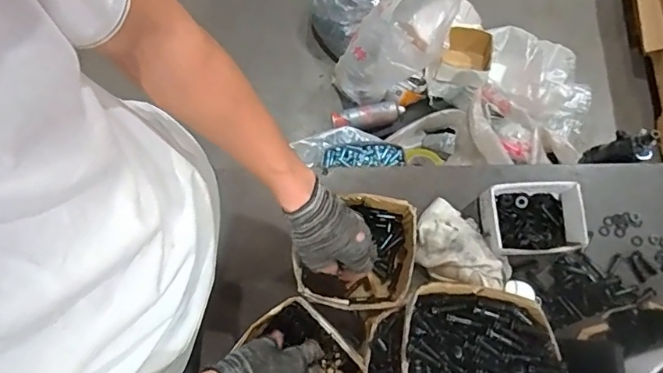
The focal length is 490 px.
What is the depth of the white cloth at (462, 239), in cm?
65.2
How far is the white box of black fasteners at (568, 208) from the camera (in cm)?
66.0
